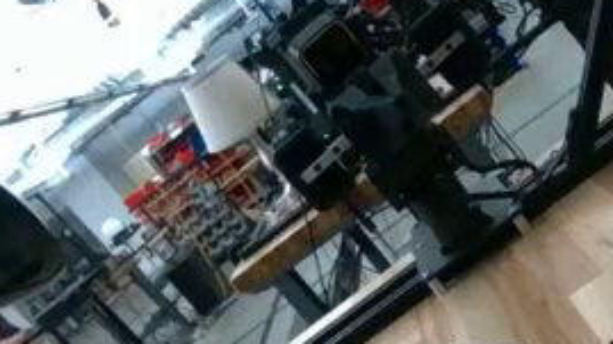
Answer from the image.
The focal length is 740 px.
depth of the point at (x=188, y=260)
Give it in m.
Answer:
5.51 m
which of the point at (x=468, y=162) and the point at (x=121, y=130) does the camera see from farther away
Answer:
The point at (x=121, y=130)
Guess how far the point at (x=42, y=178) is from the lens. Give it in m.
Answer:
5.26 m
